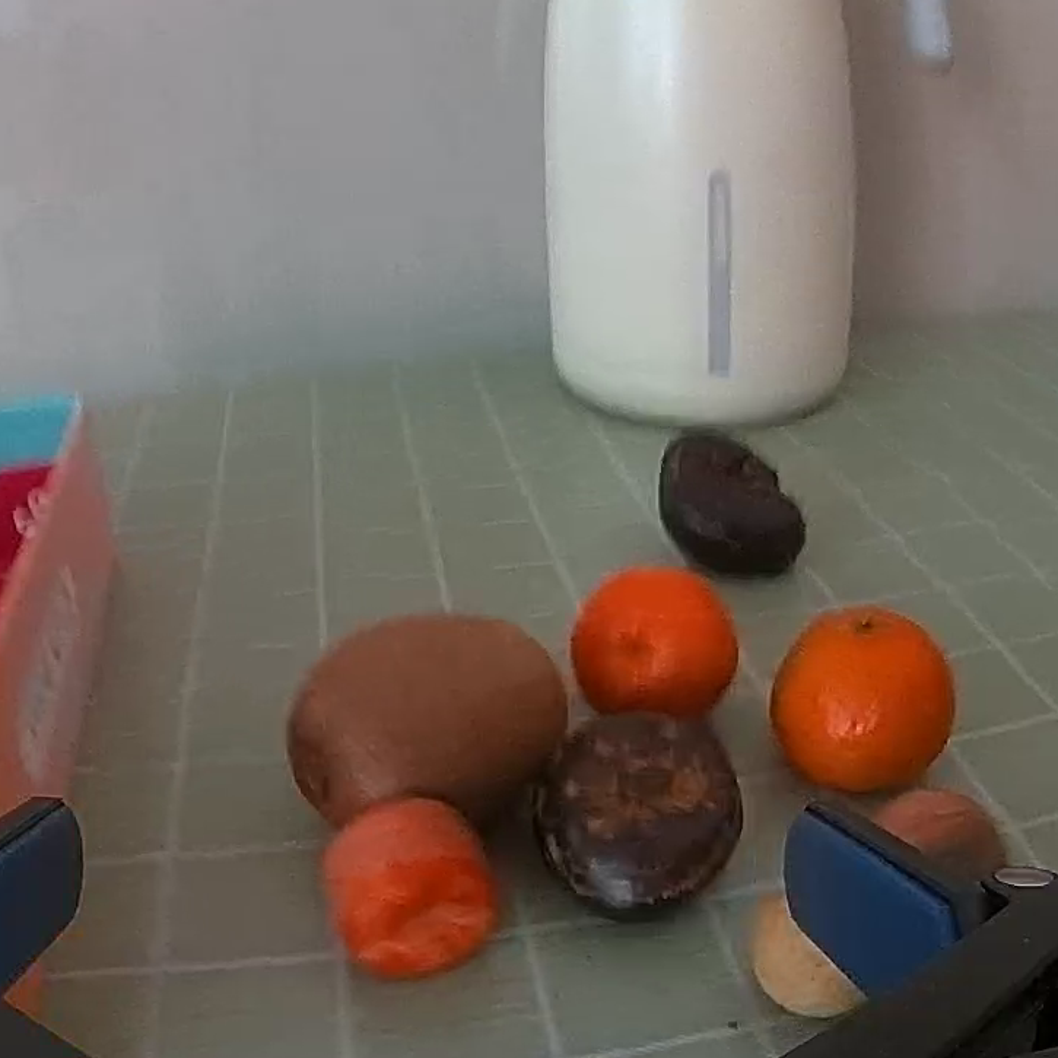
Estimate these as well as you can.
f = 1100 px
Query: With only the camera's flash lighting them and equally reflective surfaces, which should I tell someone will look brighter, the white jug or the brown kiwi?
Result: The brown kiwi.
Query: If the brown kiwi is handed over to where the dark wrinkled fruit at (638, 813) sits, which way does it travel in the image, right or left?
Result: Right.
Query: If the brown kiwi is handed over to where the dark wrinkled fruit at (638, 813) sits, which way does it travel in the image, left or right?
Result: Right.
Query: Which of the white jug or the brown kiwi could the wrist camera touch with a shorter straight move?
Result: The brown kiwi.
Query: A hand reaching in from which edge of the photo is more likely to knock the white jug, left or right?
Result: Right.
